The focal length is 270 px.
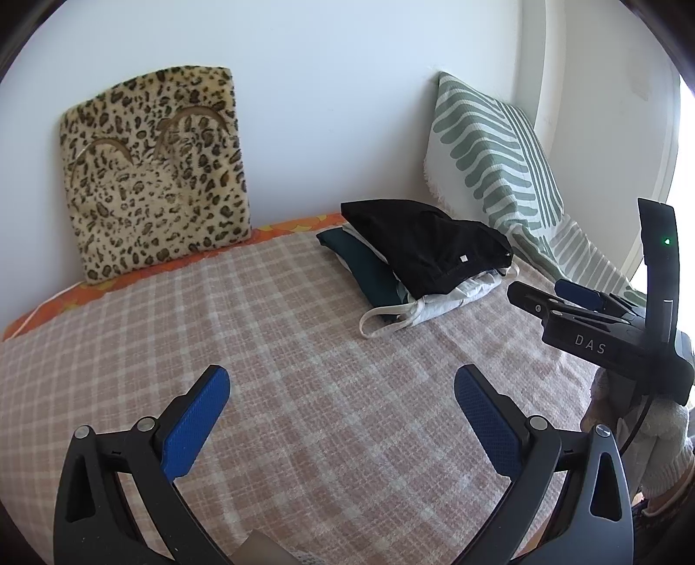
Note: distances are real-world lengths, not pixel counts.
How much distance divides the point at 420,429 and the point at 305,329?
0.566 ft

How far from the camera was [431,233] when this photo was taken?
0.37 m

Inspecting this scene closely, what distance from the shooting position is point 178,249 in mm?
397

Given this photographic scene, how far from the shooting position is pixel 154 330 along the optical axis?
0.926ft

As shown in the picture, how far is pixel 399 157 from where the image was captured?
2.150 feet

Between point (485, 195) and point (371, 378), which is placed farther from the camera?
point (485, 195)

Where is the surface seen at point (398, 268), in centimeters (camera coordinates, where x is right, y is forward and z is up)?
(7.0, 32.6, 2.5)

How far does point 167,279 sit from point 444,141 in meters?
0.72

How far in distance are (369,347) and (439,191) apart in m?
0.56

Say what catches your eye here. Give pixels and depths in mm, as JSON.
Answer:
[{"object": "pink checked bedspread", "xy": [269, 348], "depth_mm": 285}]

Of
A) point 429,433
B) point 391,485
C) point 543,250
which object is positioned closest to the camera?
point 391,485

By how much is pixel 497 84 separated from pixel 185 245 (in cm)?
113.5

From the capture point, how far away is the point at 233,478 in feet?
0.56

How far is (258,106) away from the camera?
41.2cm

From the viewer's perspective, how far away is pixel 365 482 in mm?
180

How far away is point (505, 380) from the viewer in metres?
0.26

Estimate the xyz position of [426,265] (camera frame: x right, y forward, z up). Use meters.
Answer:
(0.105, 0.321, 0.029)

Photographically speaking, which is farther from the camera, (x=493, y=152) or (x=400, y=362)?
(x=493, y=152)
